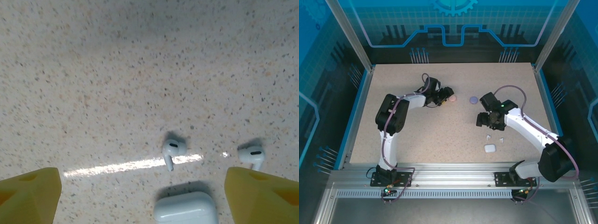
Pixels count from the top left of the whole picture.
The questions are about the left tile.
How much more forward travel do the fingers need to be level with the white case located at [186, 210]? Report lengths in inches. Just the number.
2.4
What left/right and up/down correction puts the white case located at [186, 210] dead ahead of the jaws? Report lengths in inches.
right: 1.7, then down: 4.3
